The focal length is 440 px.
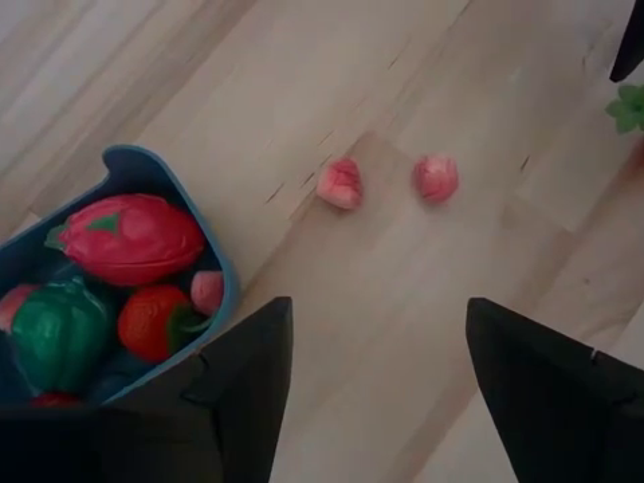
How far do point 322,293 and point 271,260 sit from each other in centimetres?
3.5

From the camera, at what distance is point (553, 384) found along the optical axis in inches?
2.71

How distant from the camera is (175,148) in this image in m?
0.271

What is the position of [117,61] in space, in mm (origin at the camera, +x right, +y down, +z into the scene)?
(-131, -116, 283)

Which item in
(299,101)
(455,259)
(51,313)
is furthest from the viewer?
(299,101)

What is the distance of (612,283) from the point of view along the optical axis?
9.36 inches

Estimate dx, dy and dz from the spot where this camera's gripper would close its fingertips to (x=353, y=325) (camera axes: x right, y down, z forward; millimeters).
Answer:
(3, 28, 137)

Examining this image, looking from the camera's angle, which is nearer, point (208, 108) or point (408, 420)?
point (408, 420)

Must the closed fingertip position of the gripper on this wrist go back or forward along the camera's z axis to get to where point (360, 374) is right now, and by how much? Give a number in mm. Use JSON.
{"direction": "forward", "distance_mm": 133}

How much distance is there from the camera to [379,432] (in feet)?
0.775

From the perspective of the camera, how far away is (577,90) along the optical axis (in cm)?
25.6

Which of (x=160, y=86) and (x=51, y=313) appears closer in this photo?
(x=51, y=313)

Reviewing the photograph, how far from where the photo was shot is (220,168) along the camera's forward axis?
267mm

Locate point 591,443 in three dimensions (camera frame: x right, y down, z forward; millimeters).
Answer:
(39, 29, 61)

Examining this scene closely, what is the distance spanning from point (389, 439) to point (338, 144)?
17.2 cm

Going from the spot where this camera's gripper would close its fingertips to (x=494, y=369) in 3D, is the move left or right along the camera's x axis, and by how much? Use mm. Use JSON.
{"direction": "right", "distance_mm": 21}

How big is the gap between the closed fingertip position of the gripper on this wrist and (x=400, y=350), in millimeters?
142

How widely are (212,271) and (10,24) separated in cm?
22.1

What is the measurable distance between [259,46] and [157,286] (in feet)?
0.529

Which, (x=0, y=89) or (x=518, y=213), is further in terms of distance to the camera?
(x=0, y=89)

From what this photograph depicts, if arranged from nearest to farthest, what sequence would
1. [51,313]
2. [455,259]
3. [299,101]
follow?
[51,313]
[455,259]
[299,101]

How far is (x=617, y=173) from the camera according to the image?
247 mm

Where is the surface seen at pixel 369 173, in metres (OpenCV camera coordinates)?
(0.029, -0.040, 0.259)

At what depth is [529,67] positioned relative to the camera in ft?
0.856

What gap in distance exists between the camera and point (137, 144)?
0.273 metres

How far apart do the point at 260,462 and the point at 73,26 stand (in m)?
0.316
